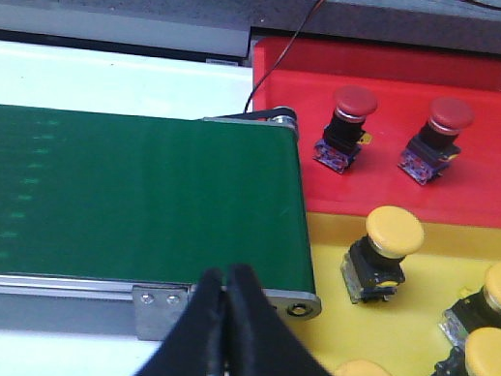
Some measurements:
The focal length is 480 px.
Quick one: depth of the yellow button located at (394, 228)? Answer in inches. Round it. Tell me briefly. Looks like 12 inches.
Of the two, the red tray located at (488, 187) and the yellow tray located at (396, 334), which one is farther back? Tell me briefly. The red tray.
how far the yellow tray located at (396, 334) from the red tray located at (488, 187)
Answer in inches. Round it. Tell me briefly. Around 8 inches.
